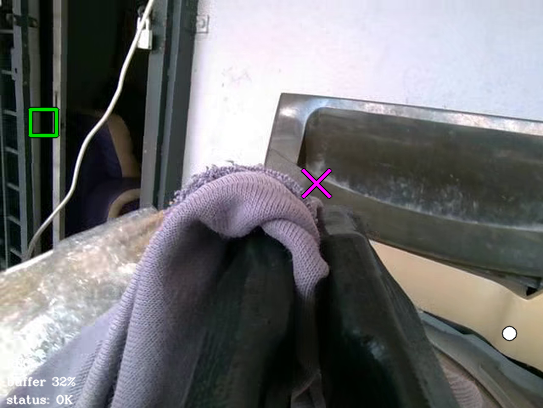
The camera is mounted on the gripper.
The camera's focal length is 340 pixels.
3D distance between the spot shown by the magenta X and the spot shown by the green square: 131.5 cm
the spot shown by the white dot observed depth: 38.3 cm
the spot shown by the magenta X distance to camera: 48.7 cm
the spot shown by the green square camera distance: 133.9 cm
